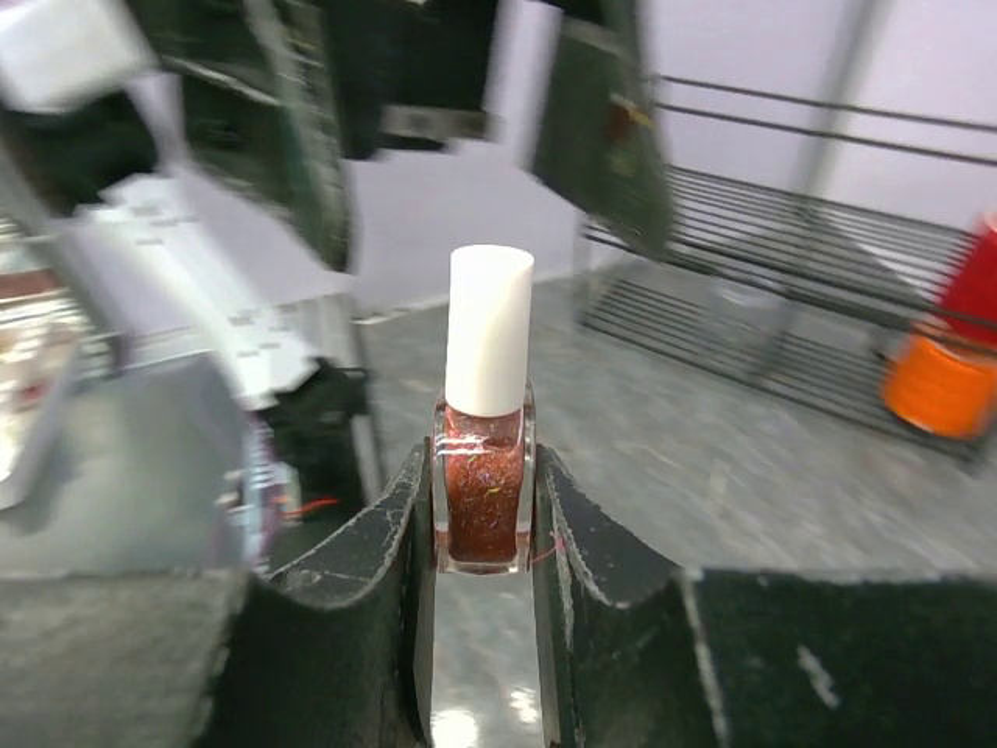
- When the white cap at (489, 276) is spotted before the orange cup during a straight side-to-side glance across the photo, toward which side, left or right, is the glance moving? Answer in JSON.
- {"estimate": "right"}
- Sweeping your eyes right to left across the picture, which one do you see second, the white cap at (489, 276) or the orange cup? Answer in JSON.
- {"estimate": "the white cap"}
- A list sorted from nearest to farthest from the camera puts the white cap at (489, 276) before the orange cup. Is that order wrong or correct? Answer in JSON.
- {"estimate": "correct"}
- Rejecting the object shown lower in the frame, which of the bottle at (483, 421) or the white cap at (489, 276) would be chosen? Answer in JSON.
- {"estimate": "the white cap"}
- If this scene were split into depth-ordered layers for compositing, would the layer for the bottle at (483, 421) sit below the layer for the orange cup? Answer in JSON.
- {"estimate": "no"}
